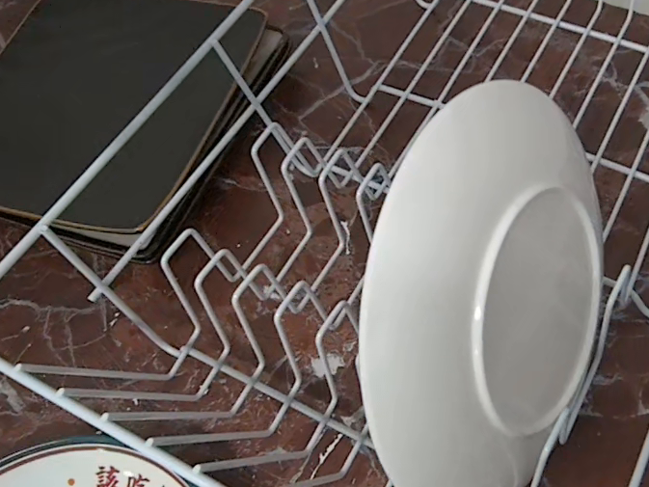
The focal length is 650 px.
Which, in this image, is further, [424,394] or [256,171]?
[256,171]

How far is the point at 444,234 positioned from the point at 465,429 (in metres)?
0.08

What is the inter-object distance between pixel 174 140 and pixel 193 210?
50 millimetres

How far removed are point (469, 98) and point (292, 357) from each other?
0.21 meters

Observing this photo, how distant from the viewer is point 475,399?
26.4 centimetres

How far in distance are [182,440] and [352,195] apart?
190mm

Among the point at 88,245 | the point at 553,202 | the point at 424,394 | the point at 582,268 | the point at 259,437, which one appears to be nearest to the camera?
the point at 424,394

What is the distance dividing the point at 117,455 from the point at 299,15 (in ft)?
1.23

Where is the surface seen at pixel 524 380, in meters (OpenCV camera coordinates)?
(0.091, 0.059, 0.282)

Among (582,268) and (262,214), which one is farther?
(262,214)

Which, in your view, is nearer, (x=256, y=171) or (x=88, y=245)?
(x=88, y=245)

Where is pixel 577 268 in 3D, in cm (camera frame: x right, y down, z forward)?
(12.4, 1.2, 30.0)

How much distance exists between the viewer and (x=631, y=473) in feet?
1.10

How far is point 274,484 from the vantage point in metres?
0.40

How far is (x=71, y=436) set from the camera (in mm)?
411

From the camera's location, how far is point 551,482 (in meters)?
0.35

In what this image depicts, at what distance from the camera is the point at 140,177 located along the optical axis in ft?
1.60

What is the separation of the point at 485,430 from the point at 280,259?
236 mm

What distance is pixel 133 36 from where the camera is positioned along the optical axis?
0.57 m

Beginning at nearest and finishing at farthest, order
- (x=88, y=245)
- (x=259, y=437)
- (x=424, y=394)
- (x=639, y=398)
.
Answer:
(x=424, y=394), (x=639, y=398), (x=259, y=437), (x=88, y=245)

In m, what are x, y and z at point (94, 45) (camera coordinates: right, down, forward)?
(-0.165, -0.141, 0.573)

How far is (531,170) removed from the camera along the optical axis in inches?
10.80

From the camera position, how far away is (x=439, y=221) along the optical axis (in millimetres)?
250
